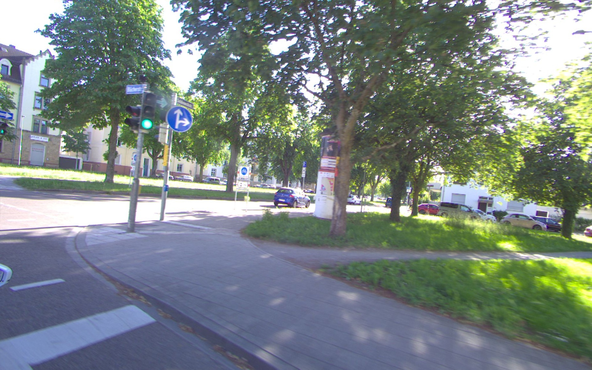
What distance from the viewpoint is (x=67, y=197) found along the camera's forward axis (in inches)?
503

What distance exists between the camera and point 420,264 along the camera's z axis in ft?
20.2

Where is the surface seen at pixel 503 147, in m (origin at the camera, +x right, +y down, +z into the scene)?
(7.59, -1.61, 11.17)

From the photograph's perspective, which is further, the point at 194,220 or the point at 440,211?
the point at 440,211

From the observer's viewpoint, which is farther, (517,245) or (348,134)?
(517,245)

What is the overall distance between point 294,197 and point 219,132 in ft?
36.0

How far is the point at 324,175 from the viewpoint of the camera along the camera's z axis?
1353 centimetres

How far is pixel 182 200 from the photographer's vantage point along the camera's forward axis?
18586 mm

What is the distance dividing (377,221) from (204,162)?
1903 inches

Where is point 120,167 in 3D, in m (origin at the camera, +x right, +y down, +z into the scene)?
(-33.74, -4.81, 58.11)

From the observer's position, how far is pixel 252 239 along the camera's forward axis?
7471 millimetres

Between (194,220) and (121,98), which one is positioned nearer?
(194,220)

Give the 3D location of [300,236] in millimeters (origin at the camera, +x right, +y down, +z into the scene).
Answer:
(76, 1085, 7834)

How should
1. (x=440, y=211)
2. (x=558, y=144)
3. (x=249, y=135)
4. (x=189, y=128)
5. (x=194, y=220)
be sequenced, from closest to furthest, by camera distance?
1. (x=189, y=128)
2. (x=194, y=220)
3. (x=558, y=144)
4. (x=249, y=135)
5. (x=440, y=211)

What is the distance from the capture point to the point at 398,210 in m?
17.7

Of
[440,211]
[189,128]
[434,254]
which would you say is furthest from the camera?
[440,211]

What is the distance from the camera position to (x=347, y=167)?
8.48 meters

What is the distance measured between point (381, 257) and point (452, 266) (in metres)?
1.46

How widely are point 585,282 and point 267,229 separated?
7.08m

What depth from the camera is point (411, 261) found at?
6038 mm

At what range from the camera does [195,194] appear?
22.8 metres

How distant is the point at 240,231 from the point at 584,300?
7.09 m

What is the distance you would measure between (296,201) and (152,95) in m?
16.6
